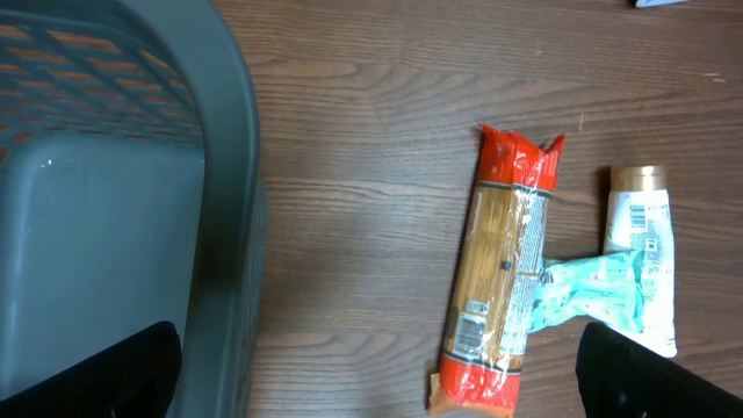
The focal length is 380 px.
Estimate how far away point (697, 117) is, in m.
0.428
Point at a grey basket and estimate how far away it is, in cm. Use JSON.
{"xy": [128, 87], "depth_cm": 21.6}
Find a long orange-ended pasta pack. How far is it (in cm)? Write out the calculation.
Location: (476, 382)
Edge pixels: (459, 268), (537, 282)
Size in pixels = sqrt((537 - 459)**2 + (282 - 268)**2) = 79 px
True size ~ 7.7 cm
Distance from the camera = focal length * true size / size in pixels = 380 * 7.7 / 79 = 37.0 cm
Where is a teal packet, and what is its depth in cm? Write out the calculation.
Location: (589, 286)
Edge pixels: (536, 292), (639, 291)
Size in pixels = sqrt((639 - 536)**2 + (292 - 291)**2) = 103 px
True size ~ 10.6 cm
Distance from the camera = focal length * true size / size in pixels = 380 * 10.6 / 103 = 39.1 cm
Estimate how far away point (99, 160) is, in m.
0.357
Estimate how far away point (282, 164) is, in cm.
39.0
